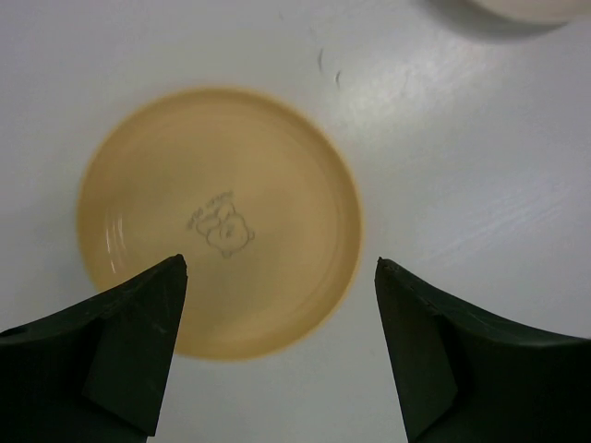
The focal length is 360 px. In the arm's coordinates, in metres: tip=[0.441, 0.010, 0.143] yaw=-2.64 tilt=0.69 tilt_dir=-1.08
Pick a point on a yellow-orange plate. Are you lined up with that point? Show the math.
Yellow-orange plate: pixel (218, 177)
Where the gripper would land if it went straight down: (287, 216)
Gap right in the image ≈ -0.050 m
Gap up in the image ≈ 0.030 m
Image right, in the arm's axes = (cos(yaw), sin(yaw)) = (cos(-2.64), sin(-2.64)) = (-0.877, -0.481)
Image up, in the arm's axes = (-sin(yaw), cos(yaw)) = (0.481, -0.877)
Move = gap right × image right + gap up × image up = -0.050 × (-0.877, -0.481) + 0.030 × (0.481, -0.877) = (0.058, -0.002) m
Target = tip + move = (0.441, 0.010) + (0.058, -0.002) = (0.499, 0.008) m
Length of the move = √(0.058² + (-0.002)²) = 0.058 m
Lined up (within 0.02 m)? 0.058 ≥ 0.02, so no
